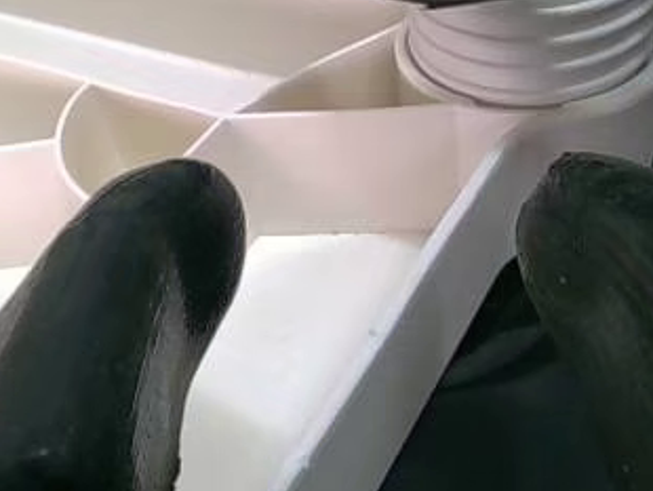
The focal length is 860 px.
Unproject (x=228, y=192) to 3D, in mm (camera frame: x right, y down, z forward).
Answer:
(-11, -6, 100)

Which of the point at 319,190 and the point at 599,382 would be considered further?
the point at 319,190

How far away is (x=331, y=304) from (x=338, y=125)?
33mm

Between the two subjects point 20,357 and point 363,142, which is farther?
point 363,142

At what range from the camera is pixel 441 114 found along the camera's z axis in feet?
0.52

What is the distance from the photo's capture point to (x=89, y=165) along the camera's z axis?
17.6 centimetres

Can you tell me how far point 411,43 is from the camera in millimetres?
160

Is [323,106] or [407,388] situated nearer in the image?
[407,388]

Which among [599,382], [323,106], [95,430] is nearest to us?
[95,430]

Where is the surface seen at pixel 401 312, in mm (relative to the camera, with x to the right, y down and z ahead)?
(11, 10, 135)

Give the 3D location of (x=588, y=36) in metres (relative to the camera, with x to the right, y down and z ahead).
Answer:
(0.044, -0.035, 0.144)

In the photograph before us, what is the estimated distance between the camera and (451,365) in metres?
0.16

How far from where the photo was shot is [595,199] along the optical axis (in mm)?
85

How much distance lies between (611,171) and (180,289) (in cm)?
4.5

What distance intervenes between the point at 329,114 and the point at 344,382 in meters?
0.06

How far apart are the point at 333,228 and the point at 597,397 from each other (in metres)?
0.10

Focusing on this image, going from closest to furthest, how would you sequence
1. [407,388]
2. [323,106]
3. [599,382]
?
[599,382] → [407,388] → [323,106]

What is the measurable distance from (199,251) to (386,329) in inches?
1.98

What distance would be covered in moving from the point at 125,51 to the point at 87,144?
56 millimetres

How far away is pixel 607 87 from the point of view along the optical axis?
6.06 inches

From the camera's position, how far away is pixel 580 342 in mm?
88

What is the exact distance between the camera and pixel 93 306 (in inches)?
2.73

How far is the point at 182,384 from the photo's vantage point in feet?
0.28
